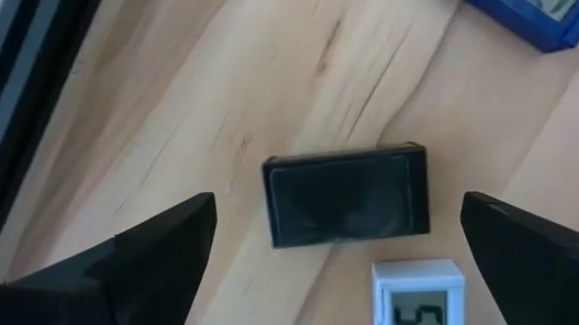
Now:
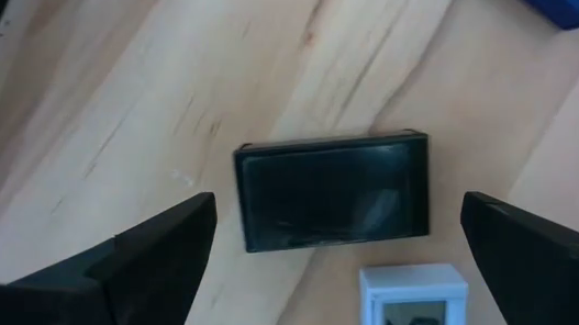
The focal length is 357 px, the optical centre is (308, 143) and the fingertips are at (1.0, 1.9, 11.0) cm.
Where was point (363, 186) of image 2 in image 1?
[370, 192]
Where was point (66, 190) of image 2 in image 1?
[125, 197]
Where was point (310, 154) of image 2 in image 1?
[325, 165]
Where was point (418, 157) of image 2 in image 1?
[417, 166]
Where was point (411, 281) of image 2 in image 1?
[416, 273]
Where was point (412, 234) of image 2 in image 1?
[415, 232]
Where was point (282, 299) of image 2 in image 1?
[305, 289]
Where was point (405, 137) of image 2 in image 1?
[407, 150]
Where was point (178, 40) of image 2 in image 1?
[215, 70]
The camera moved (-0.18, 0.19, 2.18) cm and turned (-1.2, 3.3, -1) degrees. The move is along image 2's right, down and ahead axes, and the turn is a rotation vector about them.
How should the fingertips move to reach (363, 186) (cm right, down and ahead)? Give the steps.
Same point in image 1: (370, 192)
Lens distortion: small
Without the rotation = (370, 192) rotated by (1.2, -3.3, 1) degrees = (348, 185)
Disparity in x = 348 − 363 = -15 px
Pixels from centre = 348 − 308 = 40 px
Depth = (focal length × move right − pixels from centre × move ahead) ÷ disparity = (357 × (-0.18) − 40 × 2.18) ÷ (-15) = (-64.26 − 87.2) ÷ (-15) = -151.46 ÷ (-15) = 10.1 cm
Right of the camera = (x − centre x) × depth ÷ focal length = (363 − 308) × 10.1 ÷ 357 = 1.6 cm
Down from the camera = (y − centre y) × depth ÷ focal length = (186 − 143) × 10.1 ÷ 357 = 1.2 cm
Offset = (right, down, depth) − fingertips = (1.6, 1.2, 10.1) − (1.0, 1.9, 11.0) = (0.6, -0.7, -0.9) cm
Between the fingers? yes
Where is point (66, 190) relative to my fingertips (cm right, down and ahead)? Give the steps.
Same point in image 1: (125, 197)
Lens distortion: small
Without the rotation = (125, 197) rotated by (1.2, -3.3, 1) degrees = (98, 188)
Disparity in x = 98 − 66 = 32 px
Pixels from centre = 98 − 308 = -210 px
Depth = (focal length × move right − pixels from centre × move ahead) ÷ disparity = (357 × (-0.18) − (-210) × 2.18) ÷ 32 = (-64.26 − (-457.8)) ÷ 32 = 393.54 ÷ 32 = 12.3 cm
Right of the camera ≈ -8.5 cm
Down from the camera ≈ 1.6 cm
Offset = (right, down, depth) − fingertips = (-8.5, 1.6, 12.3) − (1.0, 1.9, 11.0) = (-9.5, -0.3, 1.3) cm
Between the fingers? no
